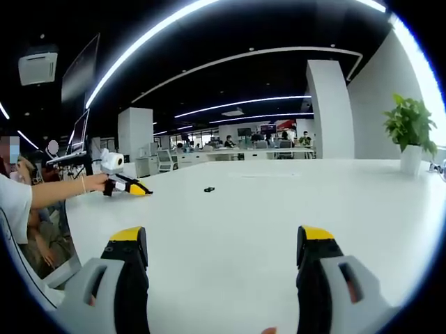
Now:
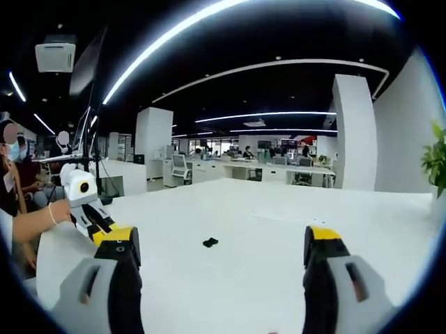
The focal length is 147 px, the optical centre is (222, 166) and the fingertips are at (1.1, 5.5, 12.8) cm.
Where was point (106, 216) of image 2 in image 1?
[133, 178]
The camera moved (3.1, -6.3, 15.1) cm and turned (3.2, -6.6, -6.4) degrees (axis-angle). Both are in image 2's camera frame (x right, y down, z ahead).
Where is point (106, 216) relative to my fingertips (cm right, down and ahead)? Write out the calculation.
Same point in image 1: (133, 178)
Lens distortion: too large to triangulate
Estimated depth ≈ 21.4 cm
Right of the camera ≈ -23.2 cm
Down from the camera ≈ 10.0 cm
From the fingertips = (right, down, depth) - fingertips = (-23.2, 10.0, 21.4) - (1.1, 5.5, 12.8) = (-24.3, 4.5, 8.6) cm
Between the fingers? no
